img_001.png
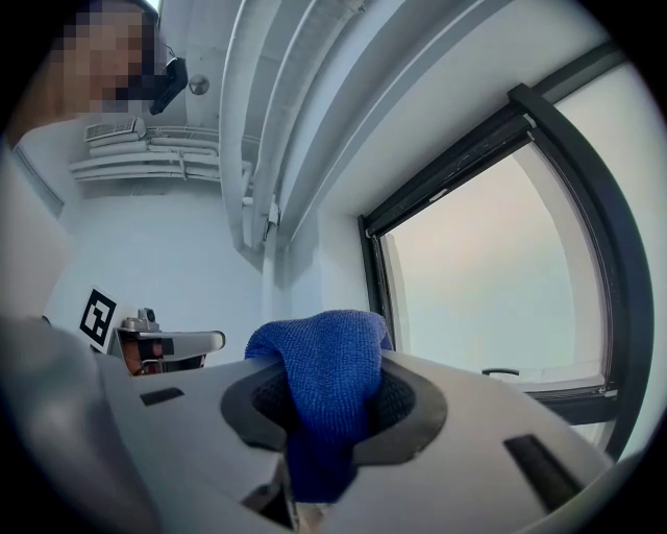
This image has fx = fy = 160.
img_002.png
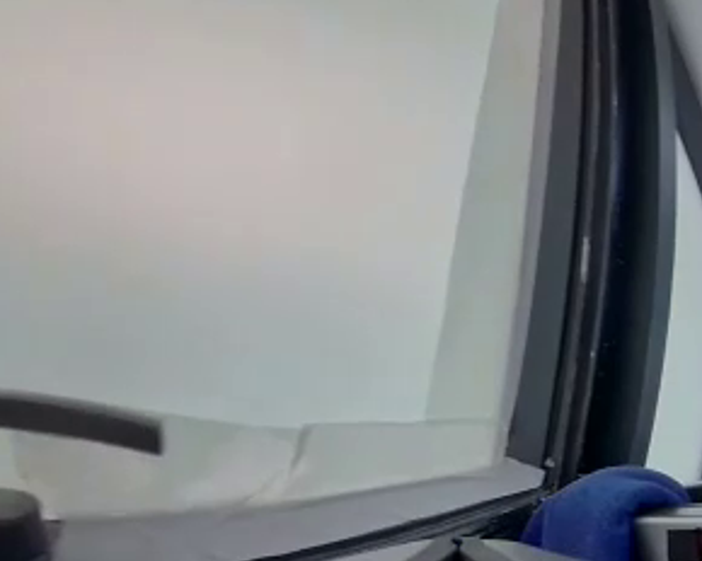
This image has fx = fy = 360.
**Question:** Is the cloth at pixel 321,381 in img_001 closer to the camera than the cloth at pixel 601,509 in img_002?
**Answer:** Yes.

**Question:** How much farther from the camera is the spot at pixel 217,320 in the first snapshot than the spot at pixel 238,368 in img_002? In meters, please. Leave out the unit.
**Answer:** 1.098

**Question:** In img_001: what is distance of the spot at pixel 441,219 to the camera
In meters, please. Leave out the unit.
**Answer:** 0.572

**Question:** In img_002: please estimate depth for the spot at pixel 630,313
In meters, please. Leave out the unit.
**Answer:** 0.247

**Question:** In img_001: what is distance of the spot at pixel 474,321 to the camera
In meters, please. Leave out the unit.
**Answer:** 0.426

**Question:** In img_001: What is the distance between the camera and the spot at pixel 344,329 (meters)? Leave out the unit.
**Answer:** 0.068

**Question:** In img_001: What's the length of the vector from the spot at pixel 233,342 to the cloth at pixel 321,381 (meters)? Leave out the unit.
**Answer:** 1.728

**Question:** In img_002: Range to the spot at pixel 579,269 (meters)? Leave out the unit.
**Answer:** 0.268

